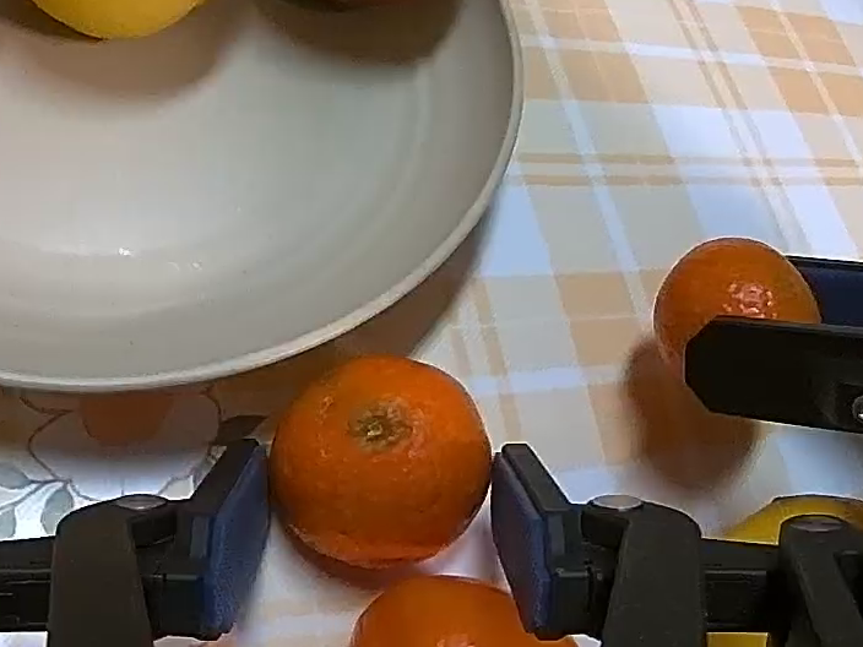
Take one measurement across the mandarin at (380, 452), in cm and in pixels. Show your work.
True span ≈ 3.6 cm
Edges: (373, 570), (387, 356)
Apparent span = √((387 - 373)² + (570 - 356)²) = 214 px
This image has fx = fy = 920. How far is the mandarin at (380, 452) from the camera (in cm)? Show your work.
Depth = focal length · true span / apparent span = 920 · 3.6 / 214 = 15.5 cm
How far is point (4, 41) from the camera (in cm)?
20.6
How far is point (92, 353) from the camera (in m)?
0.168
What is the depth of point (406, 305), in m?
0.203
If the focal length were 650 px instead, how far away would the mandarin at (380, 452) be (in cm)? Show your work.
Depth = focal length · true span / apparent span = 650 · 3.6 / 214 = 10.9 cm
